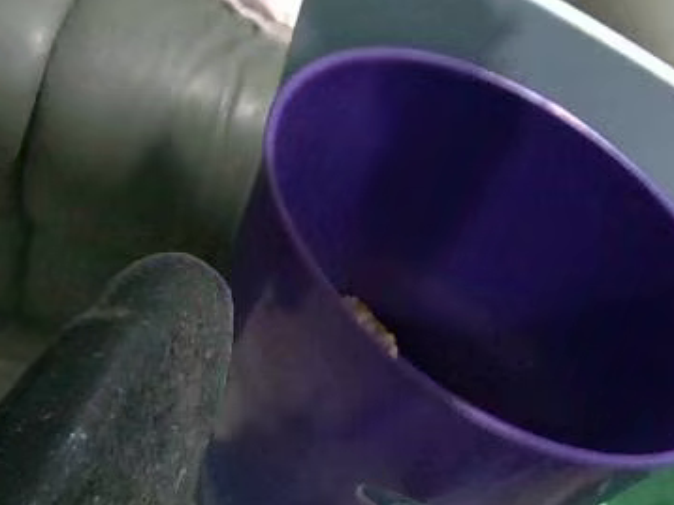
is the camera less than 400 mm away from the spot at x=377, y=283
No
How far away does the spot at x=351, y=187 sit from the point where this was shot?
Roughly 504 mm
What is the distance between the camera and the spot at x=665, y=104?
Roughly 481 mm
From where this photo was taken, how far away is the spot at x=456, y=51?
Roughly 488 mm
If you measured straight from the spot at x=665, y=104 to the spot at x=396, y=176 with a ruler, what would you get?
Roughly 184 mm
